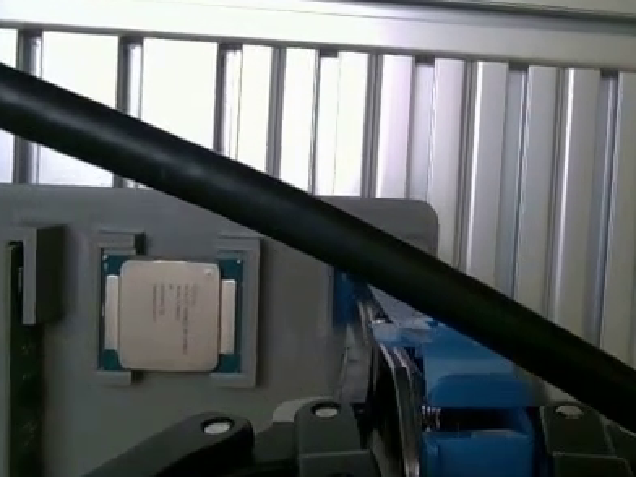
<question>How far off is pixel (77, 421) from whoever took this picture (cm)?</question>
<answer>About 27 cm</answer>
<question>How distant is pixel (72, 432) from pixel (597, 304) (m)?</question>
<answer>About 0.22 m</answer>
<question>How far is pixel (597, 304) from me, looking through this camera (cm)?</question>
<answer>About 27 cm</answer>
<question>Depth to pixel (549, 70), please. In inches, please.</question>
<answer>About 10 in</answer>
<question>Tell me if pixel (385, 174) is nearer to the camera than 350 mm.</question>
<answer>Yes</answer>
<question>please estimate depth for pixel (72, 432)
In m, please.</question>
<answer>About 0.27 m</answer>
